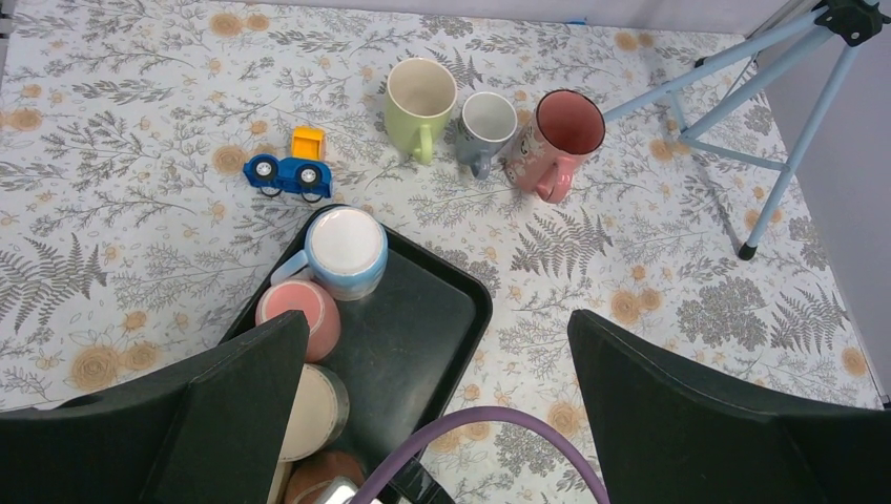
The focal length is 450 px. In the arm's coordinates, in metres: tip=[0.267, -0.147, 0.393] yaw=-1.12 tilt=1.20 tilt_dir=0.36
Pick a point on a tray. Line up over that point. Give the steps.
Tray: pixel (419, 315)
Going straight down, the gripper lands at: (369, 379)
Offset right in the image ≈ 0.055 m
Offset up in the image ≈ 0.074 m
Image right, in the arm's axes = (cos(yaw), sin(yaw)) = (cos(-1.12), sin(-1.12)) = (0.436, -0.900)
Image up, in the arm's axes = (-sin(yaw), cos(yaw)) = (0.900, 0.436)
Move = offset right × image right + offset up × image up = 0.055 × (0.436, -0.900) + 0.074 × (0.900, 0.436) = (0.091, -0.017) m
Target = tip + move = (0.267, -0.147) + (0.091, -0.017) = (0.358, -0.164) m
Length of the move = √(0.091² + (-0.017)²) = 0.093 m
Lined up to begin with (within 0.02 m)? 0.093 ≥ 0.02, so no
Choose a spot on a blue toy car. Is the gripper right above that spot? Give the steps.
Blue toy car: pixel (290, 171)
Going straight down, the gripper lands at: (369, 379)
Offset right in the image ≈ -0.102 m
Offset up in the image ≈ 0.216 m
Image right, in the arm's axes = (cos(yaw), sin(yaw)) = (cos(-1.12), sin(-1.12)) = (0.436, -0.900)
Image up, in the arm's axes = (-sin(yaw), cos(yaw)) = (0.900, 0.436)
Move = offset right × image right + offset up × image up = -0.102 × (0.436, -0.900) + 0.216 × (0.900, 0.436) = (0.150, 0.186) m
Target = tip + move = (0.267, -0.147) + (0.150, 0.186) = (0.417, 0.039) m
Length of the move = √(0.150² + 0.186²) = 0.239 m
Lined up (within 0.02 m)? 0.239 ≥ 0.02, so no
